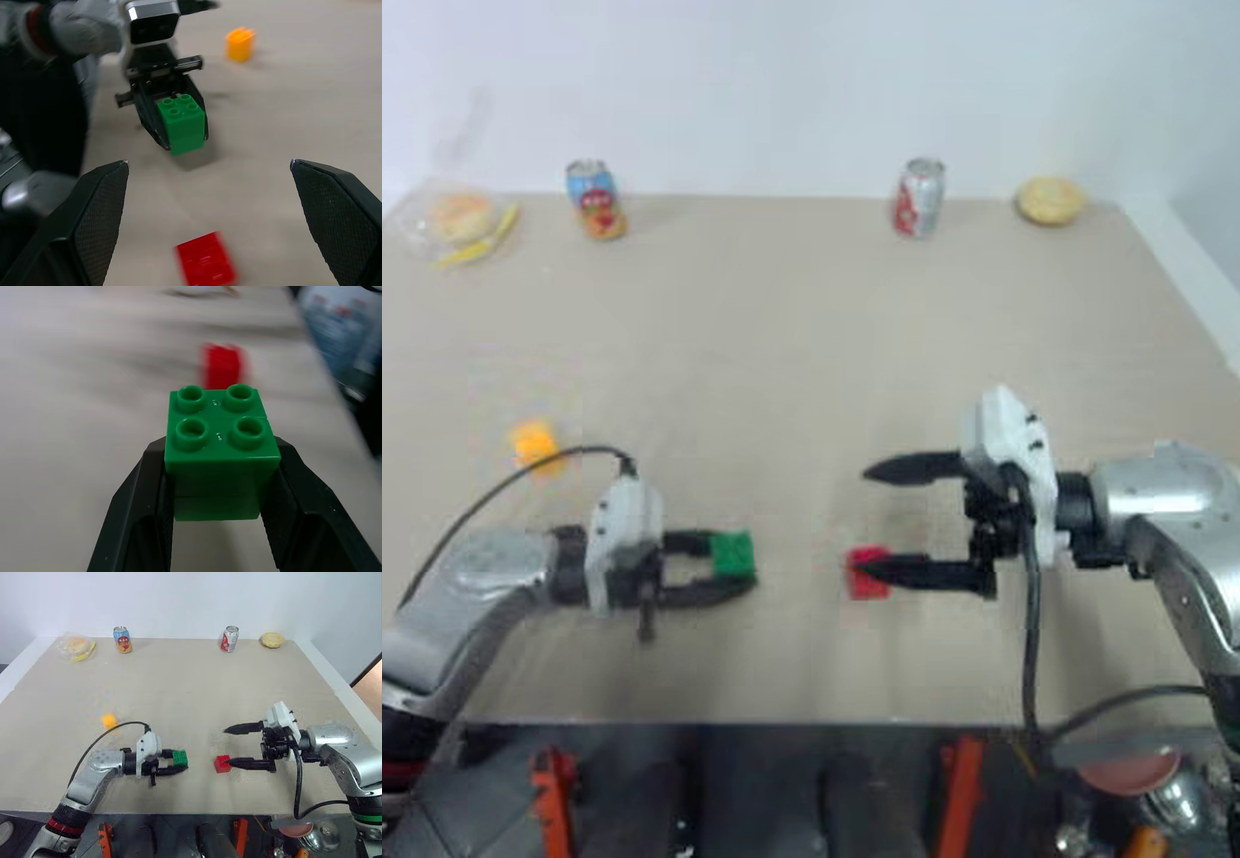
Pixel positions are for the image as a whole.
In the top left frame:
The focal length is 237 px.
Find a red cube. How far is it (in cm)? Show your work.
Pixel: (206, 261)
Opposite edges: (183, 271), (228, 255)
Apparent size = sqrt((228 - 183)^2 + (271 - 255)^2) = 48 px
Actual size: about 2.9 cm
Depth = focal length * actual size / apparent size = 237 * 2.9 / 48 = 14.3 cm
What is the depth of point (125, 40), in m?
0.23
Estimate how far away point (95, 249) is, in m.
0.07
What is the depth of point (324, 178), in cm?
7.8
